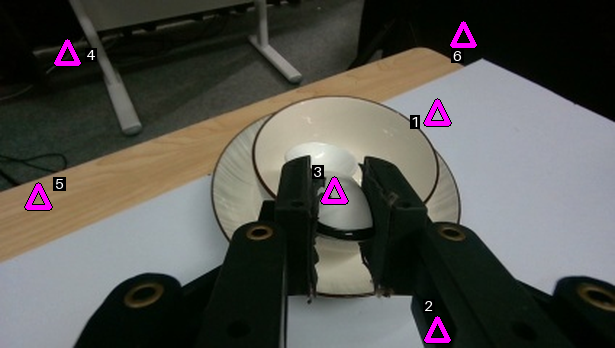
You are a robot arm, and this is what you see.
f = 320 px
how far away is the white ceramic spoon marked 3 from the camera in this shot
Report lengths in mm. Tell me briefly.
Estimated at 107 mm.
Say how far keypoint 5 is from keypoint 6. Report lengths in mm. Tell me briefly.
Estimated: 1185 mm.
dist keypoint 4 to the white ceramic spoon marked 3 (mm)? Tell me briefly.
About 2011 mm, straight-line.
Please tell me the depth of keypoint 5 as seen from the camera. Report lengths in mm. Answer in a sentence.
That's 274 mm.
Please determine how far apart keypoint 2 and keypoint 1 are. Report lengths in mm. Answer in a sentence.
They're about 320 mm apart.
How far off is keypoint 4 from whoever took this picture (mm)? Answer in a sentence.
Its depth is about 1578 mm.
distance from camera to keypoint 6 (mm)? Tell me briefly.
About 1044 mm from the camera.
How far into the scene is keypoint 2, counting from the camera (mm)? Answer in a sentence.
The depth is 67 mm.
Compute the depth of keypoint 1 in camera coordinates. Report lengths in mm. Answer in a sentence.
It's about 347 mm away.
